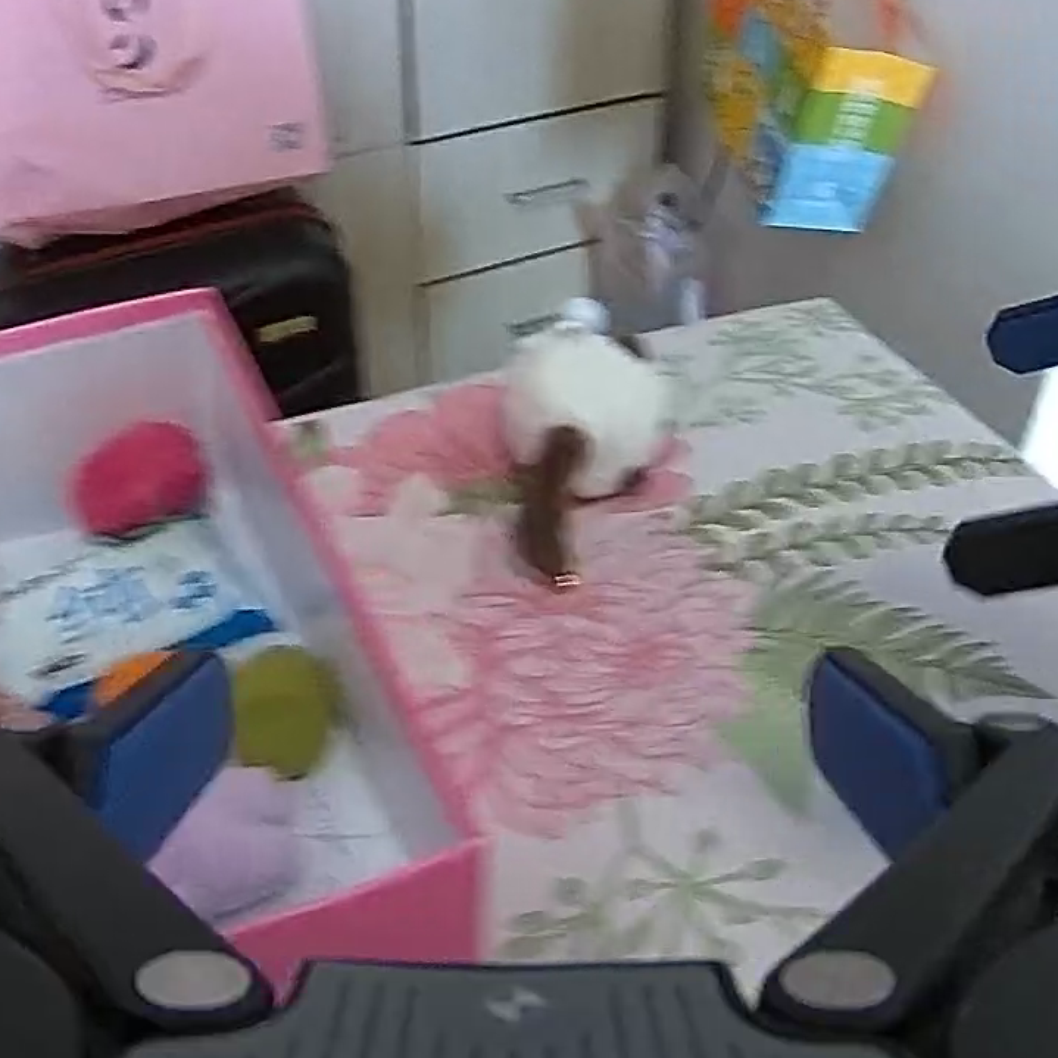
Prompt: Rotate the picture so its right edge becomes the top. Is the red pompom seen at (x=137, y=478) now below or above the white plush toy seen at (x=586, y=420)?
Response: below

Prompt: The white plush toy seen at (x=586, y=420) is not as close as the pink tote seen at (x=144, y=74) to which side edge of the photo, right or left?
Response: left

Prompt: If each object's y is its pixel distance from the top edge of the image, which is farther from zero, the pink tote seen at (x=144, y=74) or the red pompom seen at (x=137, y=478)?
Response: the red pompom

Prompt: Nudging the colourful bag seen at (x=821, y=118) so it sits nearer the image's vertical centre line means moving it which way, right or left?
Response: left

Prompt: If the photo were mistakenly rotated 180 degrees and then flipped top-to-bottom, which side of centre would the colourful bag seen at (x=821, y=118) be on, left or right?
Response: left

